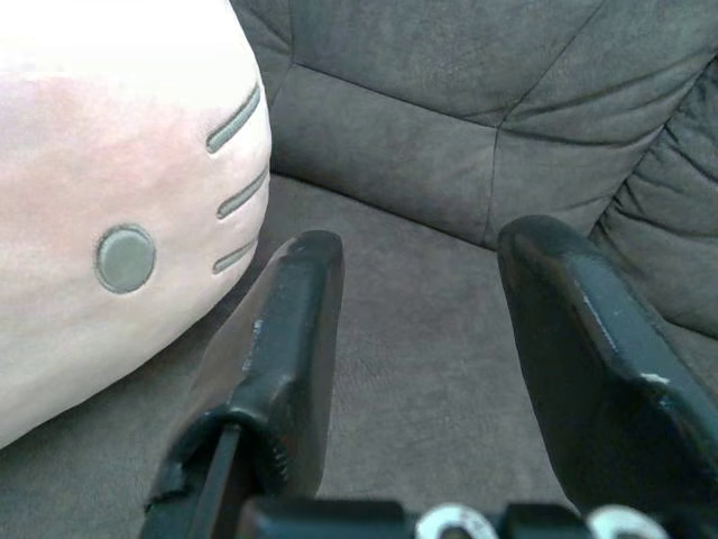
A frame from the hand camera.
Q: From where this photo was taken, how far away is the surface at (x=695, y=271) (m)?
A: 0.452
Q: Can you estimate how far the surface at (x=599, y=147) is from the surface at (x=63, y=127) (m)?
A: 0.439
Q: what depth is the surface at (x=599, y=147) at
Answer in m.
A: 0.438
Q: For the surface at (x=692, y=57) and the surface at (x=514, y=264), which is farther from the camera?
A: surface at (x=692, y=57)
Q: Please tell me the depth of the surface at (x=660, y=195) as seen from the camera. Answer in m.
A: 0.445
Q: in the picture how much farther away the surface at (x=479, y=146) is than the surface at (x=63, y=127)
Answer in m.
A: 0.268
